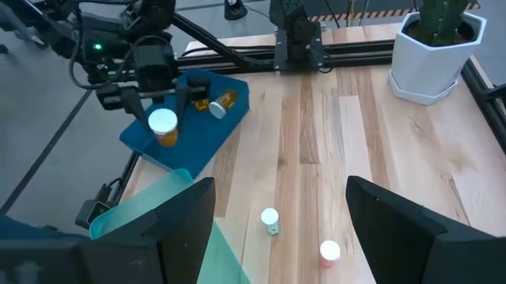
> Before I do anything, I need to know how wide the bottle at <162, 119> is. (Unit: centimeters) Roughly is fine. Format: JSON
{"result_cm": 4}
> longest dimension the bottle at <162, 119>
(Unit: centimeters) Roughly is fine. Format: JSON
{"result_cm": 7}
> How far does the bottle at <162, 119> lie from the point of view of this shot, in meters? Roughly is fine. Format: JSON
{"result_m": 0.43}
